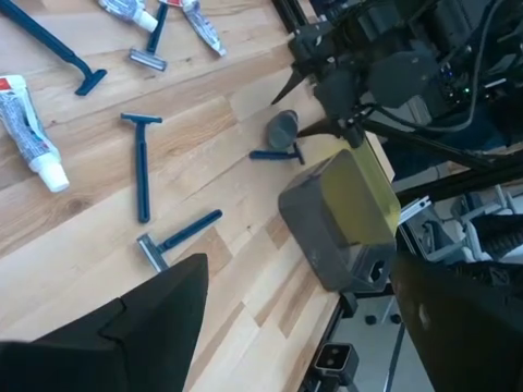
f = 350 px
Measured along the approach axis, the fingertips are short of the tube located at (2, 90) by 19 centimetres.
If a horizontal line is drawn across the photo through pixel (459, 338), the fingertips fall above it.
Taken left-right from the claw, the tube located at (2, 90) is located 22 centimetres left.
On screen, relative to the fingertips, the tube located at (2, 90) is higher.
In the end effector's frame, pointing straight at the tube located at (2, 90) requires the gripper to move up.
